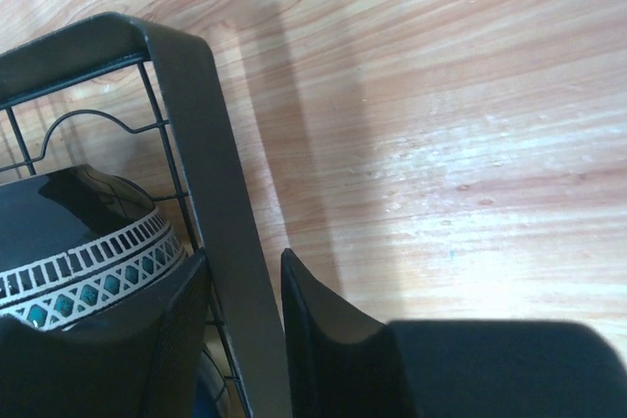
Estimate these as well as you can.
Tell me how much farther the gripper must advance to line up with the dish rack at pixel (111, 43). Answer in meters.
0.070 m
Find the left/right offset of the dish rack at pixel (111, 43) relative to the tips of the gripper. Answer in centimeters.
left: 5.6 cm
